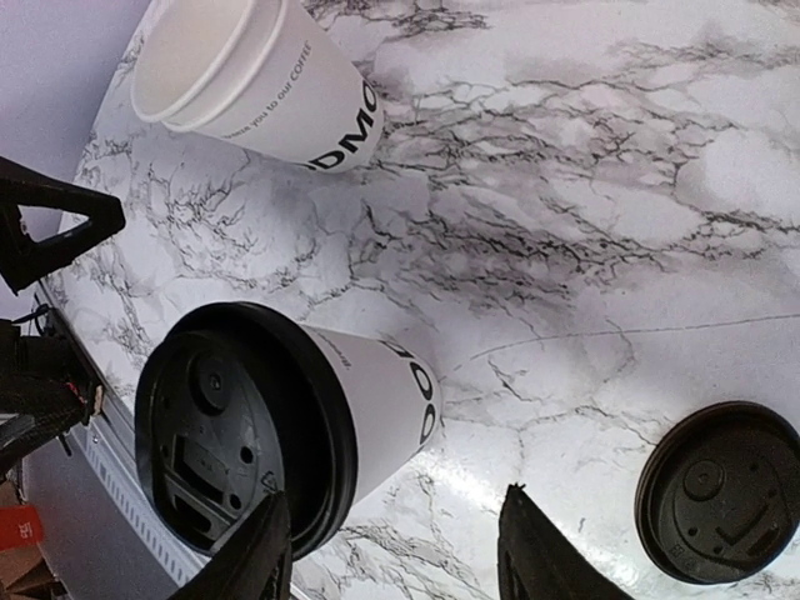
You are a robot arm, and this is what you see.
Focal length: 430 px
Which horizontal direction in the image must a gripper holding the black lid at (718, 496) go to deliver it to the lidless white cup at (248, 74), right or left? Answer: left
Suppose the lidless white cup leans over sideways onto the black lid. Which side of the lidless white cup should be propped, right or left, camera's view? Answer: right
